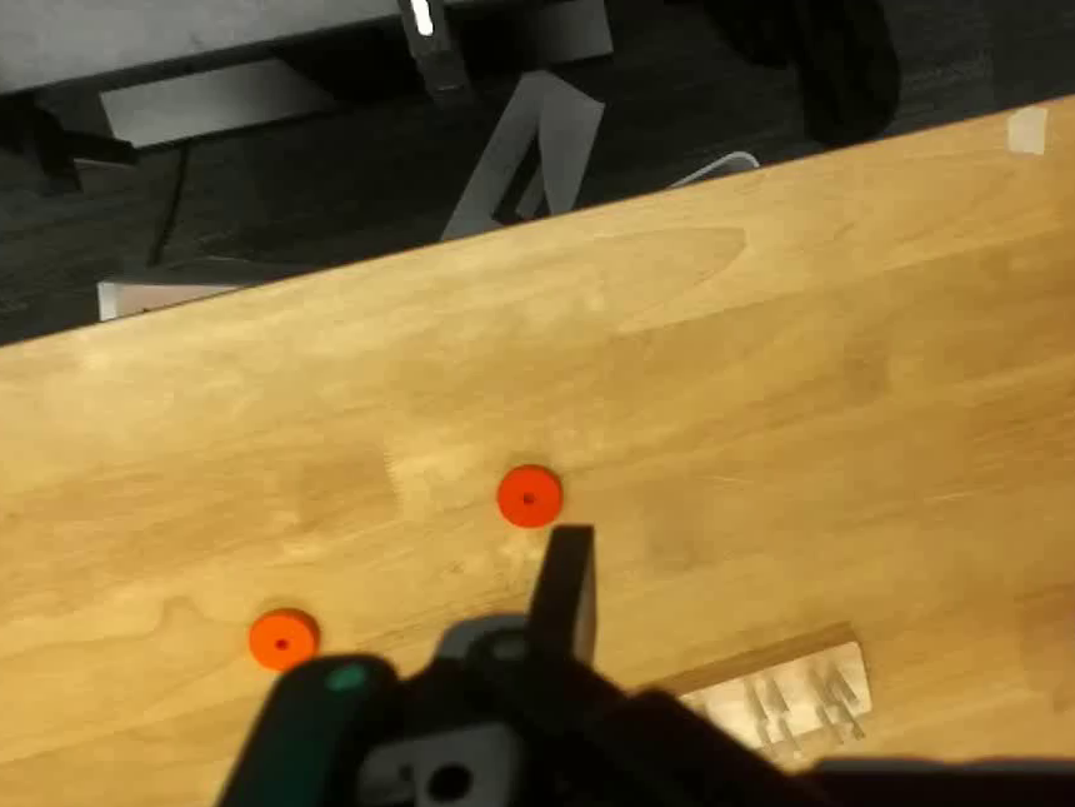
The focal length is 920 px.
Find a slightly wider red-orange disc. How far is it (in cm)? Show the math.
Pixel: (528, 492)
Edge pixels: (498, 496), (561, 496)
Size in the image = 561 - 498 = 63 px
Real size ≈ 3.6 cm
Depth = focal length × real size / size in the image = 920 × 3.6 / 63 = 52.6 cm
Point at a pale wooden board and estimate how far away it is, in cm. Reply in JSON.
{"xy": [910, 354], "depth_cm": 54.7}
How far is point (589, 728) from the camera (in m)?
0.092
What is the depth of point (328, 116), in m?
1.142
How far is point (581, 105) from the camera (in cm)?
115.4
